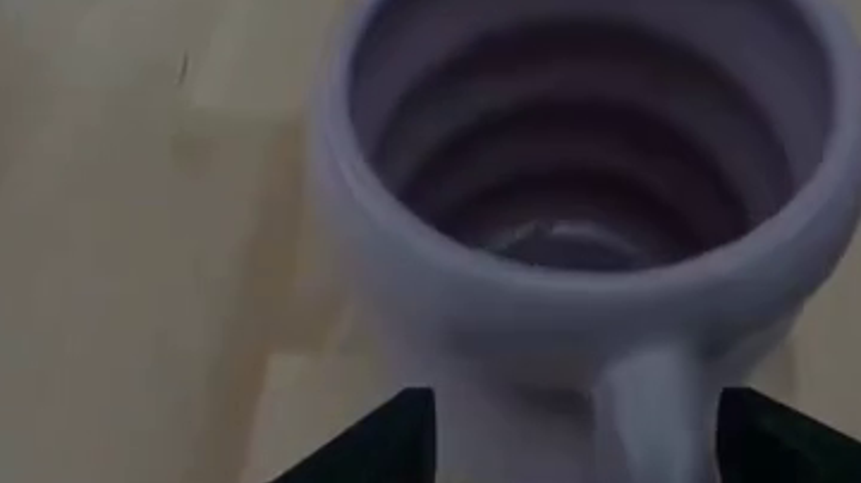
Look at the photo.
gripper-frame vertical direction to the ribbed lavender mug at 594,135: up
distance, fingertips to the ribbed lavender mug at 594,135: 0.068 m
